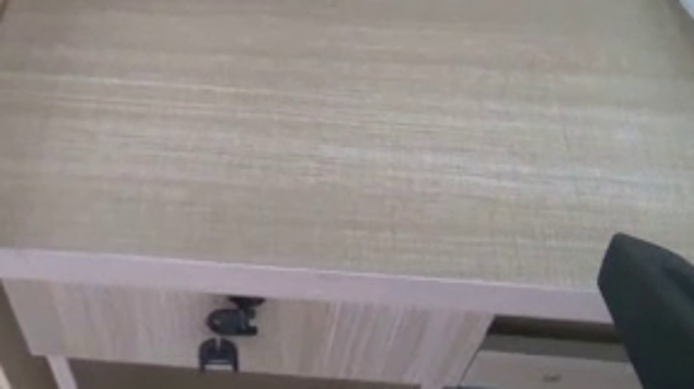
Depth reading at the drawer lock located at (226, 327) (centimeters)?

43.4

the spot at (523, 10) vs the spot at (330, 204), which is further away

spot at (523, 10)

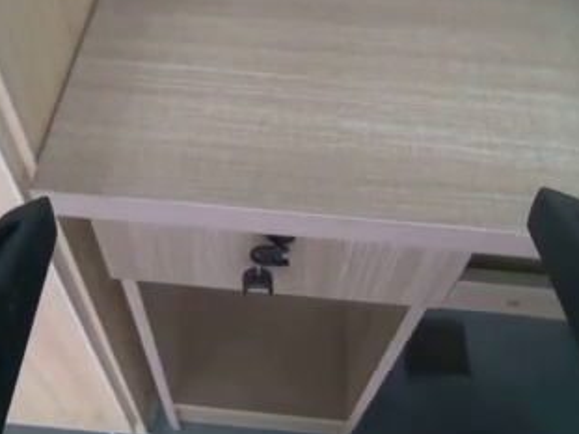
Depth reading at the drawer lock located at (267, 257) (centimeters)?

43.9

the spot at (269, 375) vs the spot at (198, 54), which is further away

spot at (269, 375)

